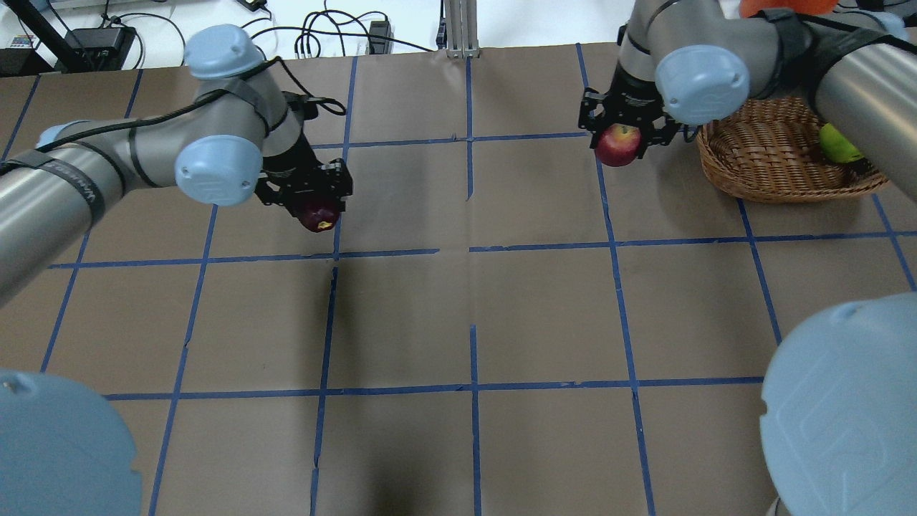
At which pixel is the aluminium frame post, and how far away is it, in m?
(463, 42), 1.030 m
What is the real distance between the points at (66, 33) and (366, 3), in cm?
73.9
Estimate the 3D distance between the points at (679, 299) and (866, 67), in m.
0.471
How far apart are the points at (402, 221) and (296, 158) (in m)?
0.277
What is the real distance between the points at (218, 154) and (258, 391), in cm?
45.1
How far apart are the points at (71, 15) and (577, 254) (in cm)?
144.7
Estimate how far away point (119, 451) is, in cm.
25.8
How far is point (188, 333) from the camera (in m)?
0.850
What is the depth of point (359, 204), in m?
0.936
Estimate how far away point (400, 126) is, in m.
0.999
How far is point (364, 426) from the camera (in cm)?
77.1
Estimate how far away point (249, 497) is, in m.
0.740
